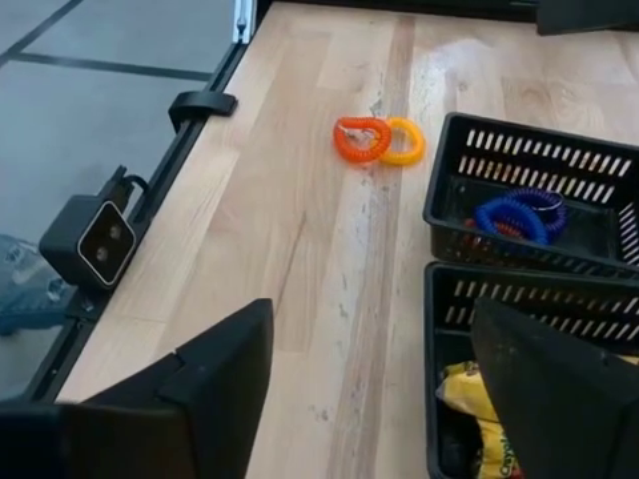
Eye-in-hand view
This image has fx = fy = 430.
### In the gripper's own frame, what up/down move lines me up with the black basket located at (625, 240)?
down 51 mm

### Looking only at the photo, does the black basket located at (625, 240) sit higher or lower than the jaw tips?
higher

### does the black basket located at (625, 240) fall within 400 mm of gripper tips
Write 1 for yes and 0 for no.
1

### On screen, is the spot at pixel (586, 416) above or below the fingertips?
below

